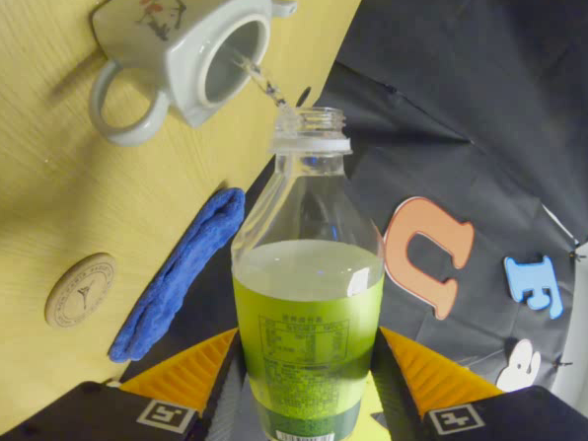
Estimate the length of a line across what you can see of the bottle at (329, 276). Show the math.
Real size ≈ 5.6 cm
Opposite edges: (234, 284), (383, 273)
Size in the image = sqrt((383 - 234)^2 + (284 - 273)^2) = 149 px
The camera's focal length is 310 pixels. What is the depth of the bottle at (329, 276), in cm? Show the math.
Depth = focal length * real size / size in the image = 310 * 5.6 / 149 = 11.7 cm
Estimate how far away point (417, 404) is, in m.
0.07
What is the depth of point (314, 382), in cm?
10.6
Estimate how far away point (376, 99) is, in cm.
96.4
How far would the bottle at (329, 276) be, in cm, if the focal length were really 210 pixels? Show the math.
Depth = focal length * real size / size in the image = 210 * 5.6 / 149 = 7.9 cm
